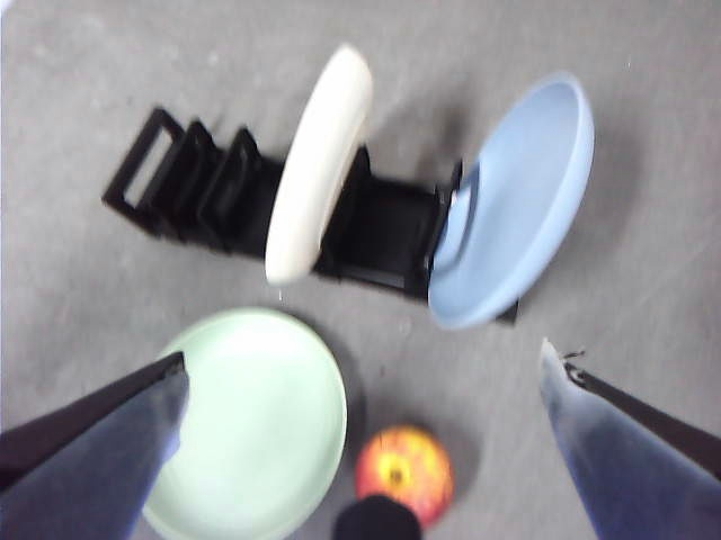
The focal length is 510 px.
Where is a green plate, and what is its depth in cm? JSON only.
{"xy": [251, 469], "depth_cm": 43.6}
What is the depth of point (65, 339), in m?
0.532
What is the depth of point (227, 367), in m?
0.481
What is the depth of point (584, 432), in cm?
11.0
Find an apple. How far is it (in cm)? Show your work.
Location: (403, 466)
Edge pixels: (362, 450), (451, 492)
Size in pixels = √((451 - 362)² + (492 - 450)²) = 98 px
True size ≈ 6.9 cm
Distance from the camera = focal length × true size / size in pixels = 510 × 6.9 / 98 = 35.9 cm
